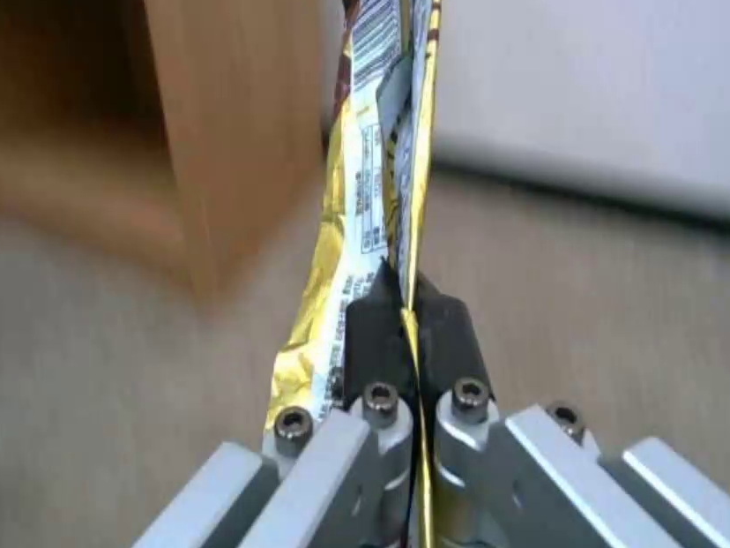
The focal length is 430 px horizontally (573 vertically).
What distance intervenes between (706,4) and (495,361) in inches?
16.79

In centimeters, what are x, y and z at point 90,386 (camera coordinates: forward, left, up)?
(42.3, 27.7, -8.5)

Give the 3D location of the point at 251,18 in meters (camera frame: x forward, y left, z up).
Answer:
(0.487, 0.128, 0.216)

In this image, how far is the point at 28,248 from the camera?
0.579 m

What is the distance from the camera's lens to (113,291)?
0.526 metres

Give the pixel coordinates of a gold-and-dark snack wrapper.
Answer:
(375, 122)

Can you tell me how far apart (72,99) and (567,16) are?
29.32 inches

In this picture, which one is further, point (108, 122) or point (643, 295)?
point (108, 122)

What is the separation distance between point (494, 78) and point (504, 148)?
8.3 cm

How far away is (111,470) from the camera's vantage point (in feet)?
1.183

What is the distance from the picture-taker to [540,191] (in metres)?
0.683

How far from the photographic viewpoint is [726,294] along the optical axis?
0.561 metres

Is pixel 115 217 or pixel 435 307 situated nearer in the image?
pixel 435 307

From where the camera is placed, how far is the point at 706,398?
440 mm

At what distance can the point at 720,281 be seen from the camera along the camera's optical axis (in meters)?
0.579

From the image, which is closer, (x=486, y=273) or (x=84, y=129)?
(x=486, y=273)

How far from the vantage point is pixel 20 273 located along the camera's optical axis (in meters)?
0.545

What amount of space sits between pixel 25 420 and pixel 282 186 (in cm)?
35.4
